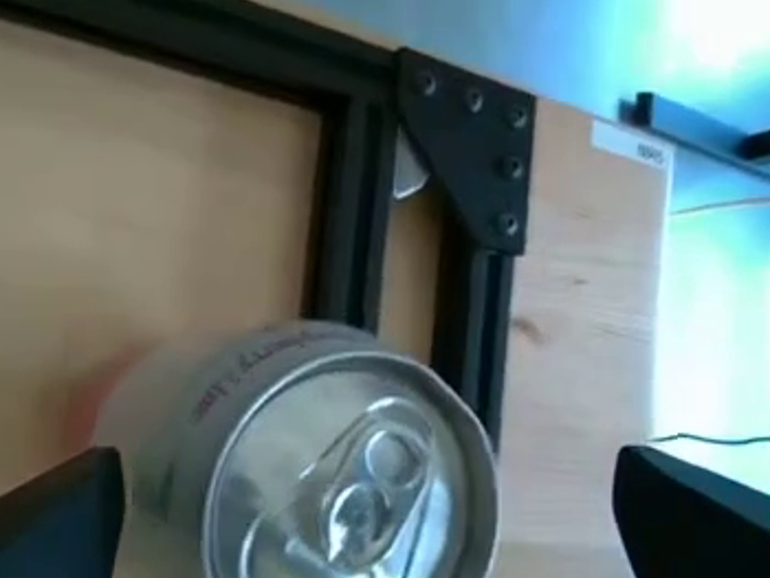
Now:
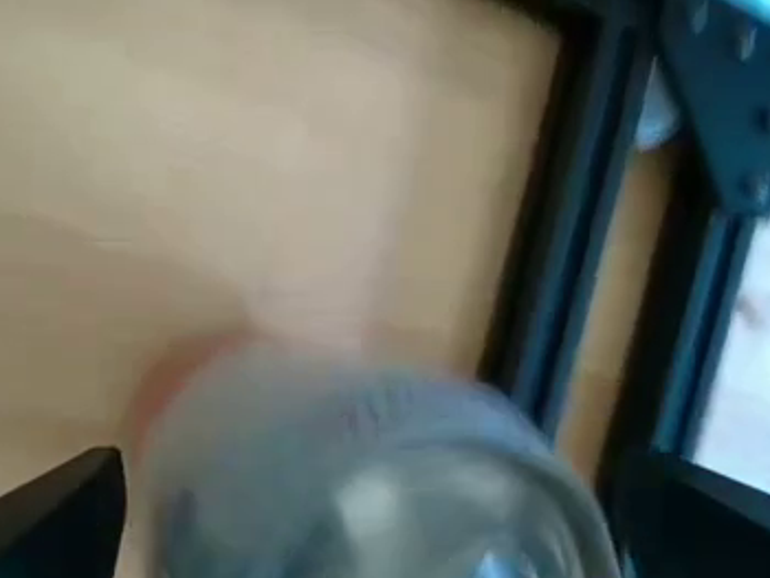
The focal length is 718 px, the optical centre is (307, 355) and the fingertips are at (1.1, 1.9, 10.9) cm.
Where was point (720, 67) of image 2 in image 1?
[454, 125]
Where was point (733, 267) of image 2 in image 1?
[501, 297]
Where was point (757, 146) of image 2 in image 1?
[500, 188]
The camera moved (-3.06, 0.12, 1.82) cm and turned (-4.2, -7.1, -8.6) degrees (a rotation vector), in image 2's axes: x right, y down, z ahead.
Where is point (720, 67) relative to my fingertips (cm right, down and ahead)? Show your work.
Match in image 1: (454, 125)
Lens distortion: small
Corrected for the turn = (454, 125) rotated by (4.2, 7.1, 8.6) degrees = (594, 89)
Shift in x = 594 - 720 = -126 px
Pixels from centre = 594 - 307 = 287 px
Depth = (focal length * move right - pixels from centre * move ahead) / shift = (718 * (-3.06) - 287 * 1.82) / (-126) = (-2197.08 - 522.34) / (-126) = -2719.42 / (-126) = 21.6 cm
Right of the camera ~ 12.6 cm
Down from the camera ~ -8.8 cm
From the fingertips = (right, down, depth) - fingertips = (12.6, -8.8, 21.6) - (1.1, 1.9, 10.9) = (11.5, -10.7, 10.7) cm
Would the fingertips close on that exact spot? no
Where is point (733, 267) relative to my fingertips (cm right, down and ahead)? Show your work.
Match in image 1: (501, 297)
Lens distortion: small
Corrected for the turn = (501, 297) rotated by (4.2, 7.1, 8.6) degrees = (613, 278)
Shift in x = 613 - 733 = -120 px
Pixels from centre = 613 - 307 = 306 px
Depth = (focal length * move right - pixels from centre * move ahead) / shift = (718 * (-3.06) - 306 * 1.82) / (-120) = (-2197.08 - 556.92) / (-120) = -2754 / (-120) = 22.9 cm
Right of the camera ~ 13.7 cm
Down from the camera ~ -2.9 cm
From the fingertips = (right, down, depth) - fingertips = (13.7, -2.9, 22.9) - (1.1, 1.9, 10.9) = (12.6, -4.8, 12.0) cm
Would the fingertips close on that exact spot? no
